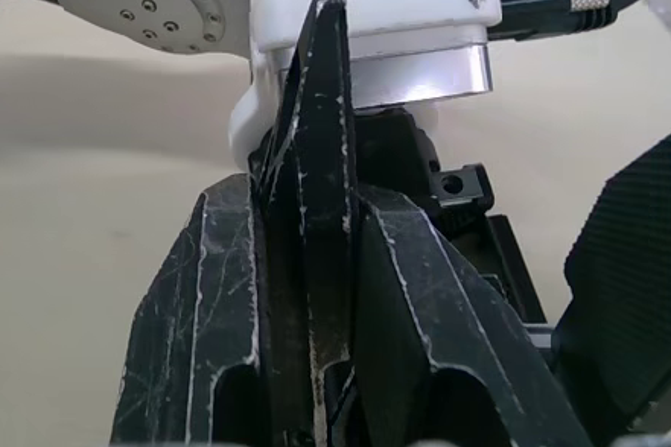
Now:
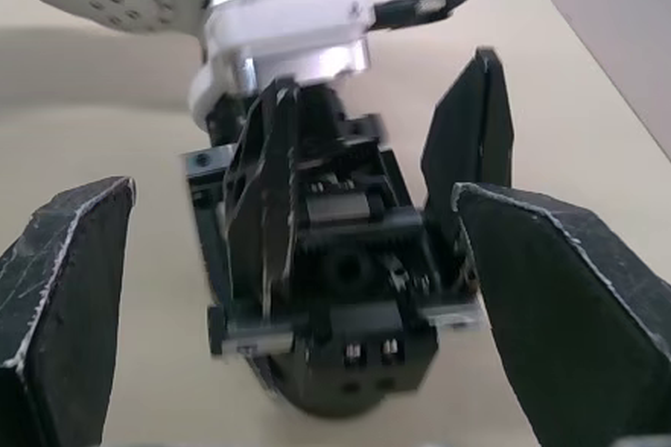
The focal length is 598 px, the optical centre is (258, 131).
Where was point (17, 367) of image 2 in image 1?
on the gripper
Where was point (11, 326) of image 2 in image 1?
on the gripper
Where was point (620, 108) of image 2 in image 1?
out of view
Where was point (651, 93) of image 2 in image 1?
out of view
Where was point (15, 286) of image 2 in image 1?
on the gripper
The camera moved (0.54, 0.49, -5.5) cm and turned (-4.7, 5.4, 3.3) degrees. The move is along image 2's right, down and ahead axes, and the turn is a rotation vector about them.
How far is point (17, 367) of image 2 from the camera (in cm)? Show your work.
Match in image 1: it moves with the camera, so can't triangulate
Depth ≈ 5.8 cm
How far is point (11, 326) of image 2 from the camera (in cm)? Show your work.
Match in image 1: it moves with the camera, so can't triangulate
Depth ≈ 6.2 cm
